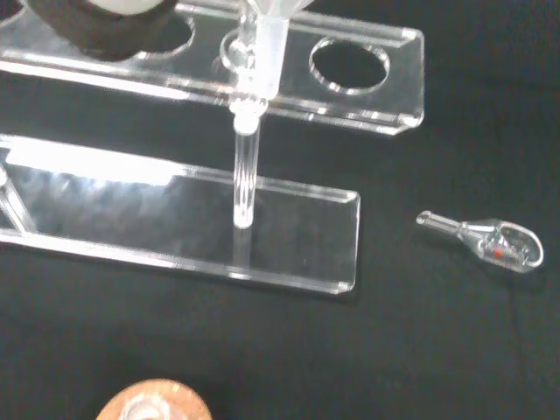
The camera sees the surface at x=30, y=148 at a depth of 0.480 m.
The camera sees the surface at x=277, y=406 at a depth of 0.379 m.
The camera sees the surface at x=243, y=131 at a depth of 0.319 m.
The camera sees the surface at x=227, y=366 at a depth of 0.391 m.
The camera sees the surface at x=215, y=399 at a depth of 0.378 m.
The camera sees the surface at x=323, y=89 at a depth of 0.292 m.
